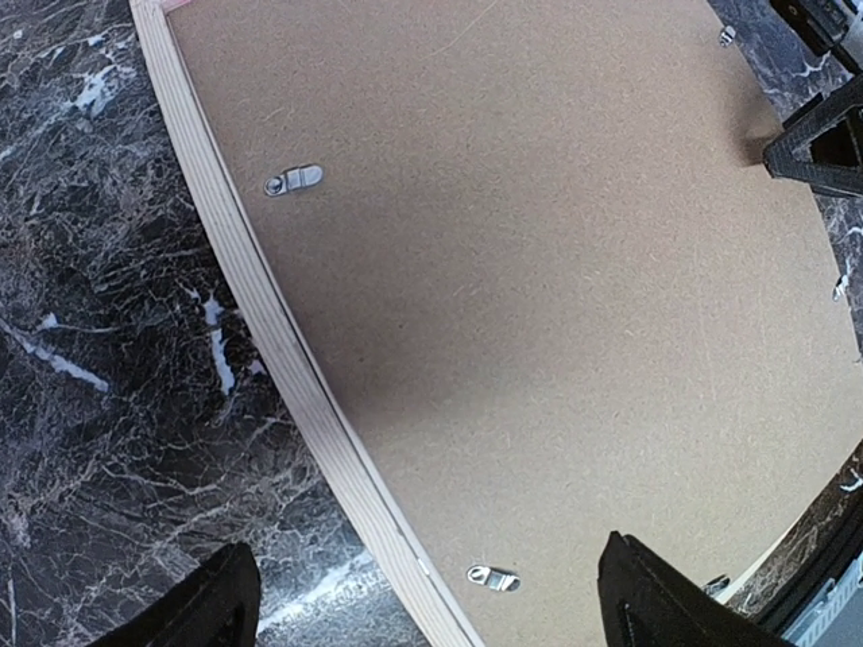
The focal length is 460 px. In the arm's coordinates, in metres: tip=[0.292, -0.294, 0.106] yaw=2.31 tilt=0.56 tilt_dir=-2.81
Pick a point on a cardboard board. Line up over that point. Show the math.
Cardboard board: at (573, 326)
Going straight down, the gripper lands at: (379, 487)
Offset right in the picture ≈ 0.085 m
Offset up in the picture ≈ 0.062 m
Picture right, in the arm's axes = (cos(yaw), sin(yaw)) = (cos(2.31), sin(2.31)) = (-0.674, 0.739)
Picture up, in the arm's axes = (-sin(yaw), cos(yaw)) = (-0.739, -0.674)
Move = offset right · picture right + offset up · picture up = 0.085 · (-0.674, 0.739) + 0.062 · (-0.739, -0.674) = (-0.103, 0.021) m
Target = tip + move = (0.292, -0.294) + (-0.103, 0.021) = (0.189, -0.273) m
Length of the move = √((-0.103)² + 0.021²) = 0.105 m
Lined up to begin with (within 0.02 m)? 0.105 ≥ 0.02, so no
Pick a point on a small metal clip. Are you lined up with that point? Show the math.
Small metal clip: at (492, 578)
Going straight down, the gripper lands at: (379, 487)
Offset right in the picture ≈ 0.048 m
Offset up in the picture ≈ -0.048 m
Picture right, in the arm's axes = (cos(yaw), sin(yaw)) = (cos(2.31), sin(2.31)) = (-0.674, 0.739)
Picture up, in the arm's axes = (-sin(yaw), cos(yaw)) = (-0.739, -0.674)
Move = offset right · picture right + offset up · picture up = 0.048 · (-0.674, 0.739) + (-0.048) · (-0.739, -0.674) = (0.003, 0.068) m
Target = tip + move = (0.292, -0.294) + (0.003, 0.068) = (0.295, -0.226) m
Length of the move = √(0.003² + 0.068²) = 0.068 m
Lined up (within 0.02 m)? 0.068 ≥ 0.02, so no
